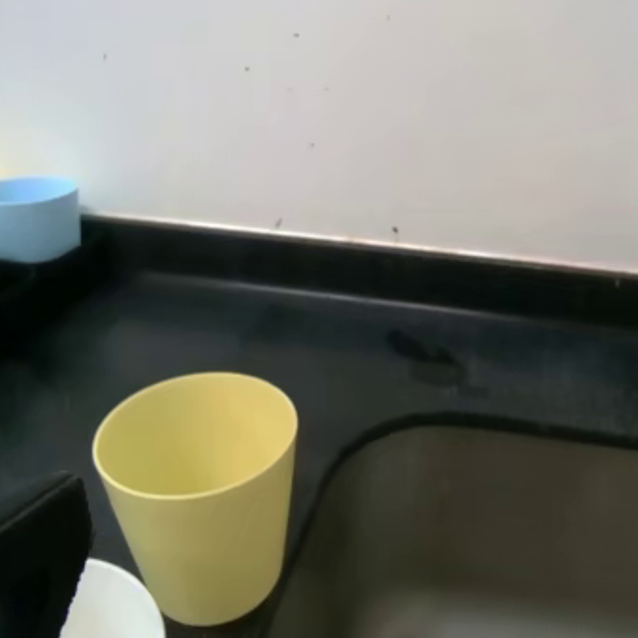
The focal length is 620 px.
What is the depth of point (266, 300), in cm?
51.3
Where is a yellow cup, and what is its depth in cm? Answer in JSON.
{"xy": [194, 439], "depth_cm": 27.4}
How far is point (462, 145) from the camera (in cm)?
46.8
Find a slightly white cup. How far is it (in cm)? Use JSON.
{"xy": [111, 612], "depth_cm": 25.2}
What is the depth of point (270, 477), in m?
0.229
